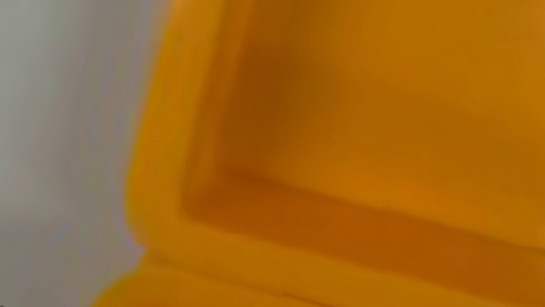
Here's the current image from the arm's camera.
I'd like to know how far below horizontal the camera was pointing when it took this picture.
81°
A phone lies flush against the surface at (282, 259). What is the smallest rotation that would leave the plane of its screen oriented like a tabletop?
1°
